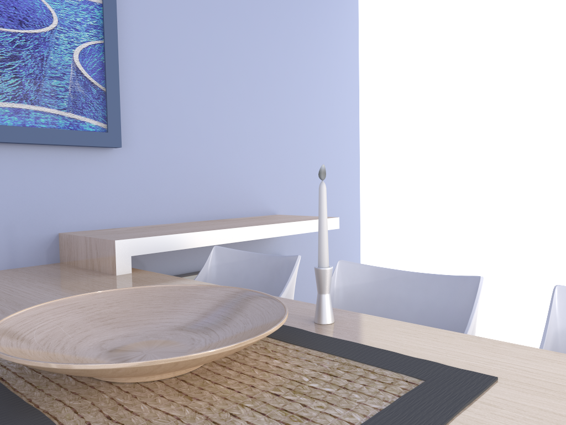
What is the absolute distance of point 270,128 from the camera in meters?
2.88

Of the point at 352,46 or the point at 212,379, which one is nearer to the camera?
the point at 212,379

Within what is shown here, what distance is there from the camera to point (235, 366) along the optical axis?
0.82 m

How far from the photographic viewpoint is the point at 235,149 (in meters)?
2.69

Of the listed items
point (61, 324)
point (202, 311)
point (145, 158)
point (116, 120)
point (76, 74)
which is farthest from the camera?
point (145, 158)

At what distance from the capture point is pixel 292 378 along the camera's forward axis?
2.52 feet

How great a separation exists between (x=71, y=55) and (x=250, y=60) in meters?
1.07

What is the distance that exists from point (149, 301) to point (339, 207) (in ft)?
8.06

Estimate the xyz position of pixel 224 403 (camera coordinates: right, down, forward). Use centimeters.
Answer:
(-8, 27, 69)

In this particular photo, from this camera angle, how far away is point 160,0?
7.61ft

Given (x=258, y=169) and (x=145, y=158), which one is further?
(x=258, y=169)

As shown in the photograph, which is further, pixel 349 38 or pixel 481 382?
pixel 349 38

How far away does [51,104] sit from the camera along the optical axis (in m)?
1.90

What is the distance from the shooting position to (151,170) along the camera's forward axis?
90.9 inches

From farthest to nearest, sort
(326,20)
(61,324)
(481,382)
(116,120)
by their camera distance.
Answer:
(326,20)
(116,120)
(61,324)
(481,382)

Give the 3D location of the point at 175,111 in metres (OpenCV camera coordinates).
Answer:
(-0.53, -0.49, 2.40)

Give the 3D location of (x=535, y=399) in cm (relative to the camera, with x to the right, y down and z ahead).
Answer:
(35, 26, 68)

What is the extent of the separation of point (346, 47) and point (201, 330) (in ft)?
9.48

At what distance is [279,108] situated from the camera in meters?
2.94

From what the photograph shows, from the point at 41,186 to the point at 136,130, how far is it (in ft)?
1.62

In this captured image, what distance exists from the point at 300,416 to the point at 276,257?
1.10 m

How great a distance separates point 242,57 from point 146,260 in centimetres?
123

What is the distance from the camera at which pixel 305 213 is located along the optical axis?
3.14m
